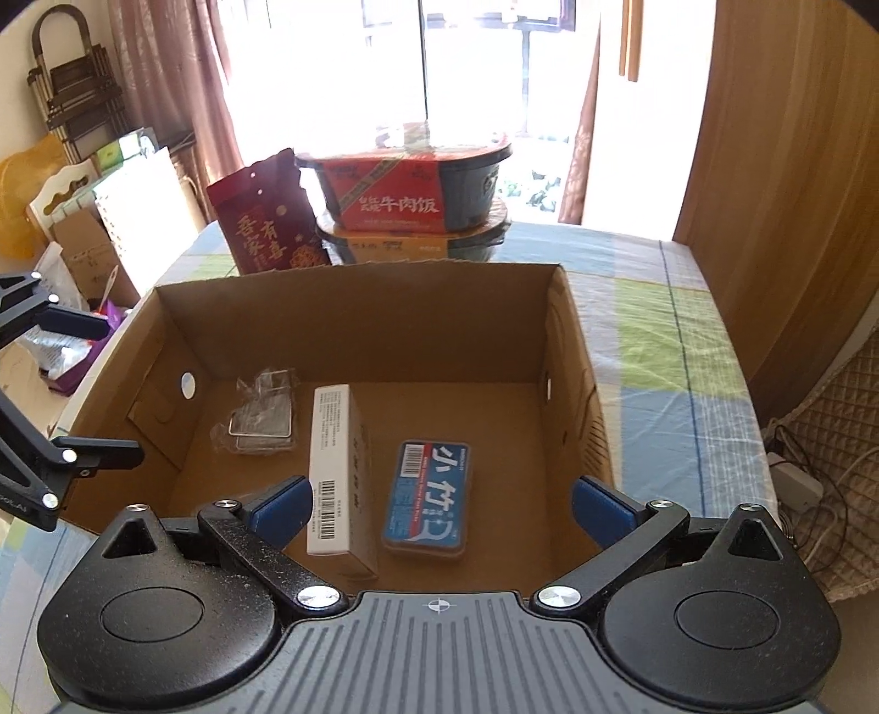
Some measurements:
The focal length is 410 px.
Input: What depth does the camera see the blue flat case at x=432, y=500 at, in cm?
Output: 27.1cm
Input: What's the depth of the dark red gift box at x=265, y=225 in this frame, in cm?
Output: 39.3cm
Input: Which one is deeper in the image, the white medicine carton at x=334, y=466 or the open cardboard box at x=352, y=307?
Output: the open cardboard box
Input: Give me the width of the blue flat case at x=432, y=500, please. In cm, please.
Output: 5.2cm
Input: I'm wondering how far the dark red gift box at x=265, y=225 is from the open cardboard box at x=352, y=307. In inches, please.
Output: 7.2in
